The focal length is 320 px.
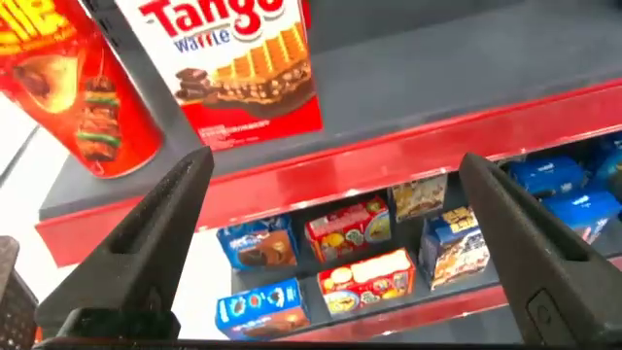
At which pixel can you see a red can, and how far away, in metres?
(84,87), 0.200 metres

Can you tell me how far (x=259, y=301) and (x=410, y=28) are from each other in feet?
1.331

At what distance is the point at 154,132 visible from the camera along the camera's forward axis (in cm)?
25.1

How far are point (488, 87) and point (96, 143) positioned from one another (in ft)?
0.943

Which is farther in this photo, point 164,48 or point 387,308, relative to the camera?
point 387,308

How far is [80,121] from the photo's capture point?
0.210 m

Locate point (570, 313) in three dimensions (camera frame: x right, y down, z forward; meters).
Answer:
(0.058, 0.030, 0.070)

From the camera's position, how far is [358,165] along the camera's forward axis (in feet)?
0.759

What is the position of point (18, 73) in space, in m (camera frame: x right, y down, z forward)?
(-0.169, -0.061, 0.183)

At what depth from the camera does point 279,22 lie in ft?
0.576

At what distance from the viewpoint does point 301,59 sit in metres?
0.193

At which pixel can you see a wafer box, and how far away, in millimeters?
(243,63), 192 millimeters

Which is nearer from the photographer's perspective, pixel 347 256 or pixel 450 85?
pixel 450 85

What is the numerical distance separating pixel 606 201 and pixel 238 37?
20.20 inches

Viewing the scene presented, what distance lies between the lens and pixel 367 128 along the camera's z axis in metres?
0.228

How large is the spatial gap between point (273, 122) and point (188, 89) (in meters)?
0.060

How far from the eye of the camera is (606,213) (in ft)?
1.363

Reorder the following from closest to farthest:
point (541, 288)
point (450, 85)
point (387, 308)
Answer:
1. point (541, 288)
2. point (450, 85)
3. point (387, 308)

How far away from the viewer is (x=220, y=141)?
234 mm
